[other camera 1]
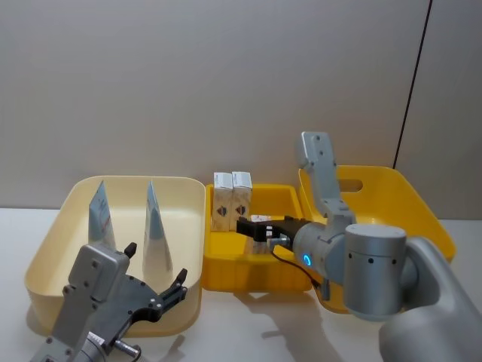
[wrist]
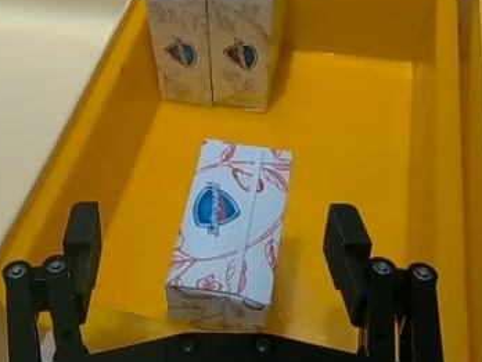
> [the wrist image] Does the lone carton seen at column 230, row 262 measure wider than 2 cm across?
Yes
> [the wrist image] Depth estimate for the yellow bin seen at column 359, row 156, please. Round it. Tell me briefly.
32 cm.
